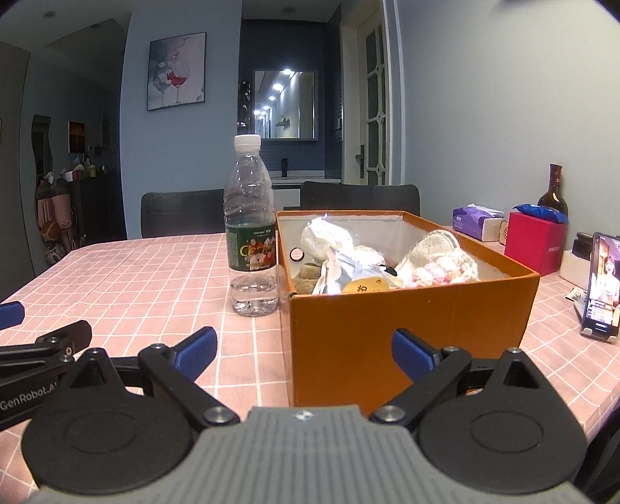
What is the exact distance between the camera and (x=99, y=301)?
1.261ft

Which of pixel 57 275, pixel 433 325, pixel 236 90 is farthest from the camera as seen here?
pixel 236 90

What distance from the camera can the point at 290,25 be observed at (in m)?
2.127

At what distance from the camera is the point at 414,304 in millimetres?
171

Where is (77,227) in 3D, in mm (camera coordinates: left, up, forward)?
(2415, 348, 2335)

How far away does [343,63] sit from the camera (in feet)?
6.078

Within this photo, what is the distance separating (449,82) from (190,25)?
75.19 inches

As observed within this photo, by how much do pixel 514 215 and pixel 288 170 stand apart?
2.330 meters

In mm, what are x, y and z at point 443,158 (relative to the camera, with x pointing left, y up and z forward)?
(-546, 408, 1020)

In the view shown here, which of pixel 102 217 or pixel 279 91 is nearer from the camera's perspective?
pixel 279 91

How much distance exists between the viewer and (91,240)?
2531 mm

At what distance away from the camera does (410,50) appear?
41.37 inches

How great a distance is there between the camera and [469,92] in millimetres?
778

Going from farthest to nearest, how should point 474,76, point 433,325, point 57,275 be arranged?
point 474,76, point 57,275, point 433,325

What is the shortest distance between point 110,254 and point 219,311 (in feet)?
1.522

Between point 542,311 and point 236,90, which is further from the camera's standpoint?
point 236,90

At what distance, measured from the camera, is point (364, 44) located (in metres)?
1.721

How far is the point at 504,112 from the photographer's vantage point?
0.650 m

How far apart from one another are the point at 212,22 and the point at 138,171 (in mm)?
1285

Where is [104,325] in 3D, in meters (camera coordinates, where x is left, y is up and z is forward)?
(0.277, -0.088, 0.320)

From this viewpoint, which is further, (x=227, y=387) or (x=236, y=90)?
(x=236, y=90)

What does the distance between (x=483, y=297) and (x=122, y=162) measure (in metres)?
2.345

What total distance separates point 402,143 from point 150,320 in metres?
1.357
